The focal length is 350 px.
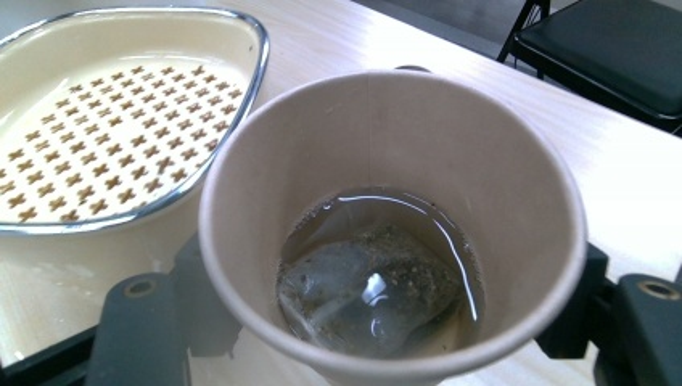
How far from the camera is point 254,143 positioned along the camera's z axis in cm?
8.3

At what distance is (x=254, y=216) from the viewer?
0.089 metres

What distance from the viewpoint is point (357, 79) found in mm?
90

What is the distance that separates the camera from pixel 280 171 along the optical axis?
95 millimetres

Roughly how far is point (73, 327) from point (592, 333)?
267 millimetres

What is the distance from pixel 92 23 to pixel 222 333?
206 millimetres

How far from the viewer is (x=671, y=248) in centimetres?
23.6

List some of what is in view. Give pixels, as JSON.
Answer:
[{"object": "tea bag", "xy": [362, 293]}]

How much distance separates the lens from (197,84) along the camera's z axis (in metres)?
0.191

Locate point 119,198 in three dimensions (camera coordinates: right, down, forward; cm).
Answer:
(-9.3, 0.3, 14.6)

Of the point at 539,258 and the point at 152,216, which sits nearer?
the point at 539,258

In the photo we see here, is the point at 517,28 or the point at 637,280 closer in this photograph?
the point at 637,280

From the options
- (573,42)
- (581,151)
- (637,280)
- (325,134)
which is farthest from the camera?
(573,42)

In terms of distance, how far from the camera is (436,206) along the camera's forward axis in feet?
0.401

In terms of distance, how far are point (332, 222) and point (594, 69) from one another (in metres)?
0.862

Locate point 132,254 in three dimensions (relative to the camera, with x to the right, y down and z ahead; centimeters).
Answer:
(-7.6, 2.3, 12.7)

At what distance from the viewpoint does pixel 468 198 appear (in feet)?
0.336

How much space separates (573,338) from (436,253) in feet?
0.179
